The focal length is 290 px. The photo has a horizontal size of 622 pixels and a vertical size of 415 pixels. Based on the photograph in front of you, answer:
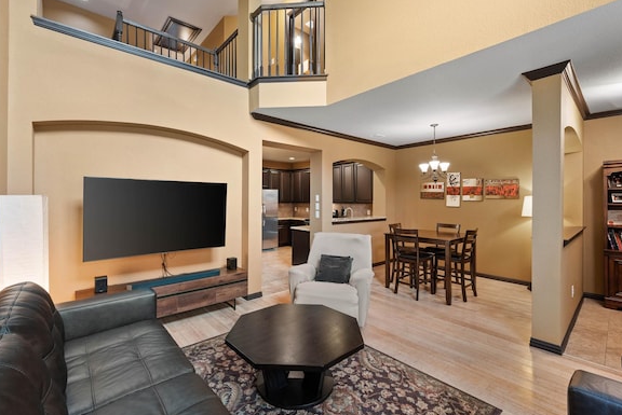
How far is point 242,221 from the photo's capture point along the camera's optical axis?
13.6 feet

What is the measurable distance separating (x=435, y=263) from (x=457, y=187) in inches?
79.0

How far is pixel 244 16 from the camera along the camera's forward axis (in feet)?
13.4

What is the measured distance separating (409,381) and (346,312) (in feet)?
2.84

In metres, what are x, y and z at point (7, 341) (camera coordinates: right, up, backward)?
(-1.23, -0.54, -1.15)

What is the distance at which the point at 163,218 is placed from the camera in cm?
319

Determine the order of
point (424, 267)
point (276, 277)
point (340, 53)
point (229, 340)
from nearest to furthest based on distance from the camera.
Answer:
1. point (229, 340)
2. point (340, 53)
3. point (424, 267)
4. point (276, 277)

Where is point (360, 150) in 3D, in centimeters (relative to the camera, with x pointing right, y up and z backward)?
(97, 114, -570)

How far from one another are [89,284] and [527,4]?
4649mm

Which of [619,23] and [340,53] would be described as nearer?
[619,23]

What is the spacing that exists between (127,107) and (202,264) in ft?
6.78

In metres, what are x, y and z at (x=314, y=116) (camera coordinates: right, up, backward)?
(0.05, 1.33, -4.16)

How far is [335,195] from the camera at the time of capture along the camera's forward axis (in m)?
7.58

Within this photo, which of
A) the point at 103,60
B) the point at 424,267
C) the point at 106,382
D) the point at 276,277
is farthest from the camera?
the point at 276,277

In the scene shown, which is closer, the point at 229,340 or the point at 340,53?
the point at 229,340

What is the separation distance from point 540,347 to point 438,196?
3.43 metres

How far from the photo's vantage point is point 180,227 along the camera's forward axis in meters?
3.31

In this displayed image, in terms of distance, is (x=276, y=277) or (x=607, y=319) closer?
(x=607, y=319)

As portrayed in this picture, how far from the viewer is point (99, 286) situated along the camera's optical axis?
109 inches

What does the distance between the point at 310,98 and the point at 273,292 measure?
2839 mm

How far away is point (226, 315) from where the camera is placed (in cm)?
352

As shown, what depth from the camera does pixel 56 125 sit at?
275 cm

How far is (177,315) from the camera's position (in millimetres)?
3513
